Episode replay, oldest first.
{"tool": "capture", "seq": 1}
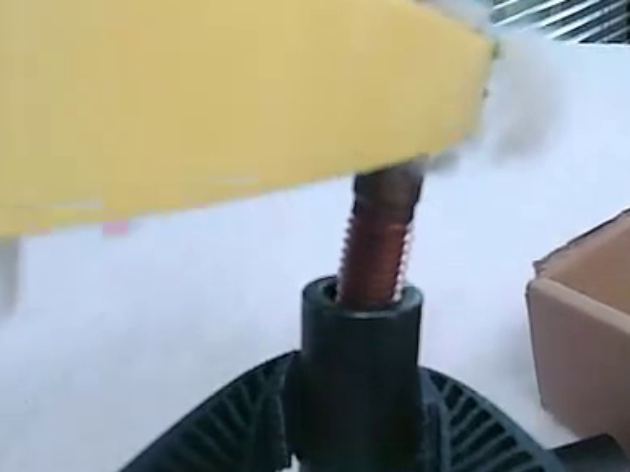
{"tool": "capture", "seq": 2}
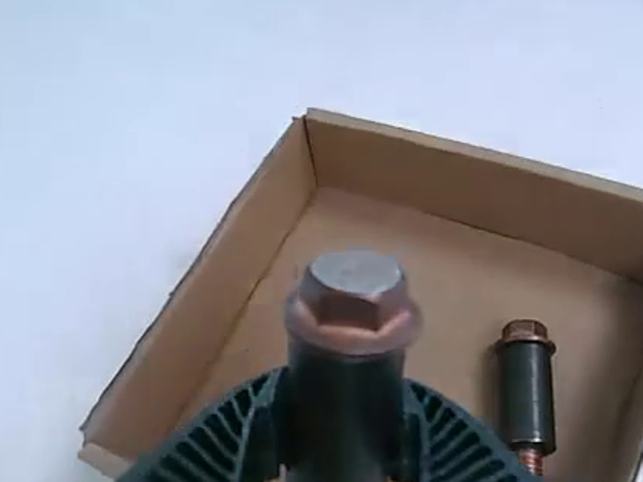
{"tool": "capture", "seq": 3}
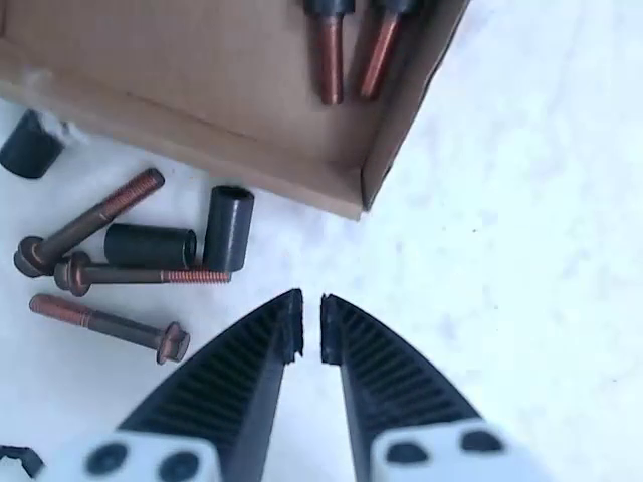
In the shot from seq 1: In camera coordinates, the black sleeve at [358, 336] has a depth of 0.106 m.
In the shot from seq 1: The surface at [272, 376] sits 0.116 m from the camera.
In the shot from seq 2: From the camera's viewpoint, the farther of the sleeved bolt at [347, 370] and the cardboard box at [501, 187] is the cardboard box.
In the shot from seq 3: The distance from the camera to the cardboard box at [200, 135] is 0.154 m.
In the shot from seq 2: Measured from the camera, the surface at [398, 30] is 0.368 m away.
